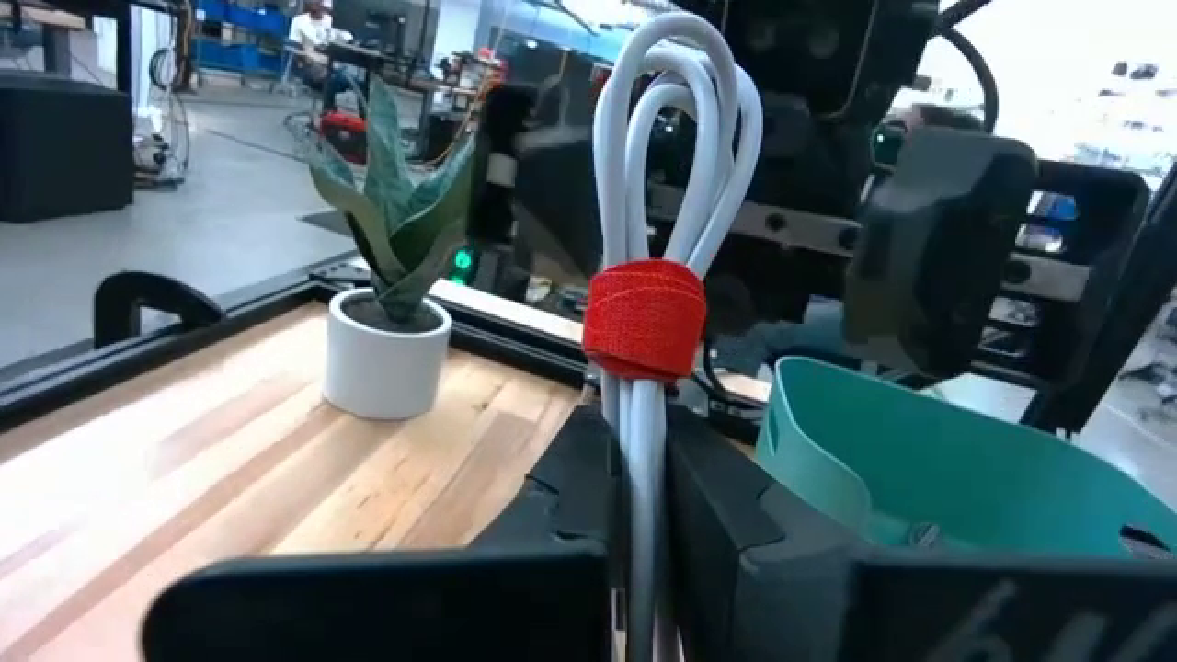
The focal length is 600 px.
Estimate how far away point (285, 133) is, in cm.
519.8
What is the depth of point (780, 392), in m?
0.420
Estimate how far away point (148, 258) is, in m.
2.525
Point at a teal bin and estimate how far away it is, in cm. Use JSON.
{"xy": [929, 475], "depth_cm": 48.2}
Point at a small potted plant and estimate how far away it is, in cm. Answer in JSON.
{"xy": [407, 208], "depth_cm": 43.1}
